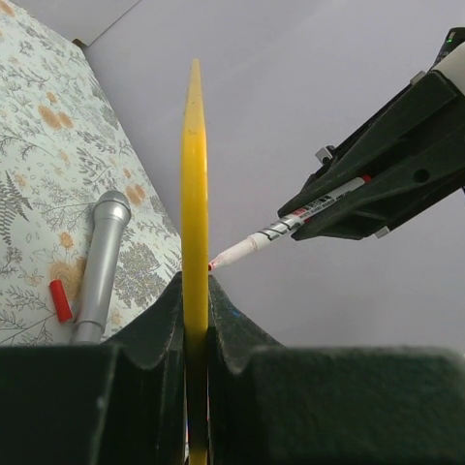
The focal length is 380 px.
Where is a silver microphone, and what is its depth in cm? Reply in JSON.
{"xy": [112, 208], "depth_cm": 48.6}
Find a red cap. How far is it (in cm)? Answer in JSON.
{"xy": [60, 302], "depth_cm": 36.4}
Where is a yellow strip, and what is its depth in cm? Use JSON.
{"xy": [194, 178], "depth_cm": 8.7}
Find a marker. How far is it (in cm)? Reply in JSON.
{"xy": [287, 225], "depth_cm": 21.8}
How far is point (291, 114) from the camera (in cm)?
72.1
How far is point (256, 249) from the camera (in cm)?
21.1
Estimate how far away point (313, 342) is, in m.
0.732
